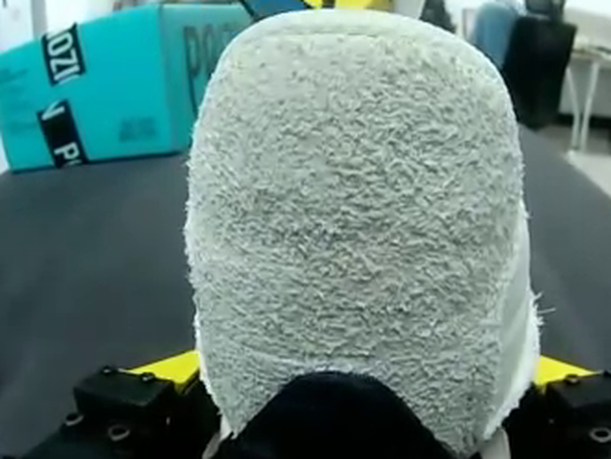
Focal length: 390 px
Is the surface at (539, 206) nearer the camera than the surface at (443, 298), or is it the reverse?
The surface at (443, 298)
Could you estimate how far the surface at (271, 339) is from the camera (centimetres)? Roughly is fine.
6 centimetres
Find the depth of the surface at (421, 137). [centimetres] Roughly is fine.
6 centimetres
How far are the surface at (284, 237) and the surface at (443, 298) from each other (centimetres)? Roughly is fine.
3 centimetres
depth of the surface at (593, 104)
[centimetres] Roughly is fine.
256 centimetres
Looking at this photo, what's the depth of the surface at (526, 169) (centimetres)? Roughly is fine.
31 centimetres
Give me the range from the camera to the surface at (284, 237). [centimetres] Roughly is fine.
6 centimetres
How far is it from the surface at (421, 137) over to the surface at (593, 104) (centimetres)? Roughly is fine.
363 centimetres
